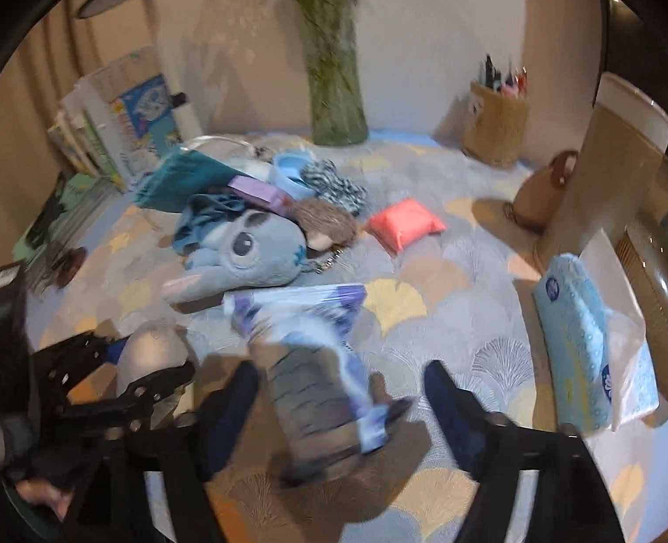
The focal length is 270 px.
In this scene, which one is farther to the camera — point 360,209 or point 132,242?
point 132,242

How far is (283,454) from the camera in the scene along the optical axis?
140 millimetres

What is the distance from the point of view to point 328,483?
12.6 cm

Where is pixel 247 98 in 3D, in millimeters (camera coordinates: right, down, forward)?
(-171, -347, 438)

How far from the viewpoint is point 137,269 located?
263mm

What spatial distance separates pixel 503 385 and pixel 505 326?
4.7 cm

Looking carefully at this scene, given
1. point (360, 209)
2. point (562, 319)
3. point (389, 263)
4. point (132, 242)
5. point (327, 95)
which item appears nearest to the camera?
point (562, 319)

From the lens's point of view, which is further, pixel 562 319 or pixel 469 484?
pixel 562 319

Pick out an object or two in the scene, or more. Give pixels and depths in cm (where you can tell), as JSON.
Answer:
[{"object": "purple-and-white snack packet", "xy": [318, 368]}, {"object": "glass vase", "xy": [335, 105]}, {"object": "pen holder", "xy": [496, 127], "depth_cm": 27.7}, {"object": "blue tissue pack", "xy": [577, 342]}, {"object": "pink packet", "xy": [406, 228], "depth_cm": 22.3}]

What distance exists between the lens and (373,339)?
18.5cm

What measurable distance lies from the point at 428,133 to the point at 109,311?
532 mm

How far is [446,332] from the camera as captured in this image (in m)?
0.180

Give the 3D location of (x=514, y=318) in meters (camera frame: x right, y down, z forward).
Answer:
(0.142, 0.035, 0.177)

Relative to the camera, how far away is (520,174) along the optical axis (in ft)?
0.997

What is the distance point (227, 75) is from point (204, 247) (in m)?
0.430

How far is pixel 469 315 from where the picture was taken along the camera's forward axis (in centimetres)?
18.6

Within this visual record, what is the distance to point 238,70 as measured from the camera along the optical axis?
39.1 cm

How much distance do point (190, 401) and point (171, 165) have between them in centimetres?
18.6
